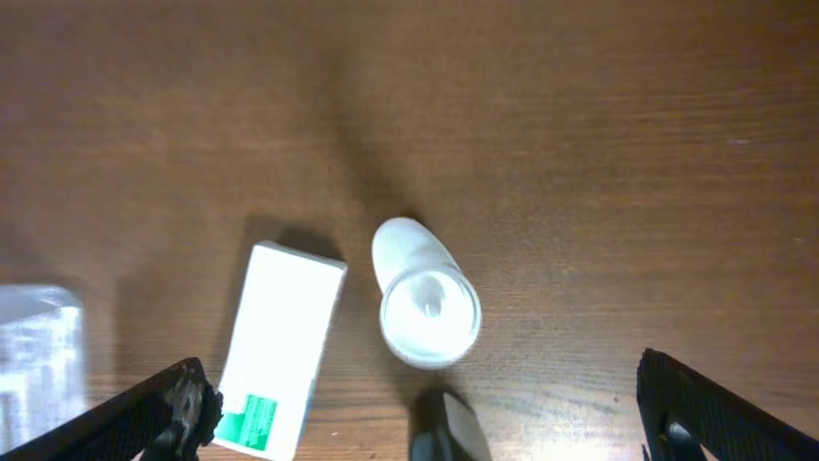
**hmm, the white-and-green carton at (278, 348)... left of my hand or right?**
left

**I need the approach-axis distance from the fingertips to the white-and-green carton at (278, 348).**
0.12 metres

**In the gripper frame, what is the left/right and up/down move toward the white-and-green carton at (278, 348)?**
0.07 metres to the left, 0.09 metres down

